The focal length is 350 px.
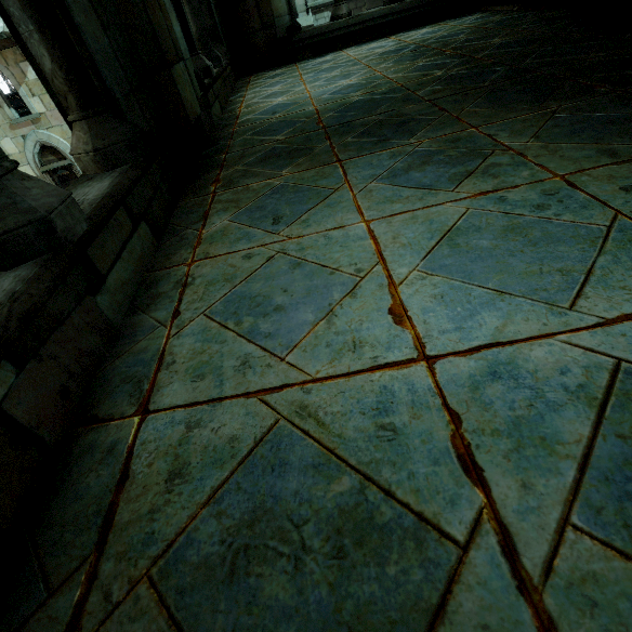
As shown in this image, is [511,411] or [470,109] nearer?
[511,411]

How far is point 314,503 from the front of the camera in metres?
0.76

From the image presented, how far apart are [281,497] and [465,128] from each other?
243 centimetres

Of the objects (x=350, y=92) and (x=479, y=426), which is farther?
(x=350, y=92)

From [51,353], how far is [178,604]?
81 centimetres

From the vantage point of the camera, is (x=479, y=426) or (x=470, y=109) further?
(x=470, y=109)

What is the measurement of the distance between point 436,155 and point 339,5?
6.30 m

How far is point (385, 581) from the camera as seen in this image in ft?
2.09

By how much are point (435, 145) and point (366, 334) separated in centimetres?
163

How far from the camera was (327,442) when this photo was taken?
0.86m

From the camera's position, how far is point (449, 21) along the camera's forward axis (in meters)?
6.29

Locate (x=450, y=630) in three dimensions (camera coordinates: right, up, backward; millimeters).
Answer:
(224, -525, -574)

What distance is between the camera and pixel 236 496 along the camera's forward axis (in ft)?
2.64

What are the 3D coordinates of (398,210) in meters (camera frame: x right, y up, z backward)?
(0.39, 0.50, -1.66)

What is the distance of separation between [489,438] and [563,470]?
14 centimetres

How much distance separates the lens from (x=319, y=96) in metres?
3.92

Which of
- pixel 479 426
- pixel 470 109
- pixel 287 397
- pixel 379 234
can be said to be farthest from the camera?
pixel 470 109

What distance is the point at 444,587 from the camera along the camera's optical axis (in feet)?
2.02

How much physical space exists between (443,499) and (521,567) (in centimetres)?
16

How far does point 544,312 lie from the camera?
1038 mm

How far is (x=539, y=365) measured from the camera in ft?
2.99

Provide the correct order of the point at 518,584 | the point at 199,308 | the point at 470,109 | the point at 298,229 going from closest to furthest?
the point at 518,584, the point at 199,308, the point at 298,229, the point at 470,109

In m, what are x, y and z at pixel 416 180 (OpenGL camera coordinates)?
(0.53, 0.72, -1.86)
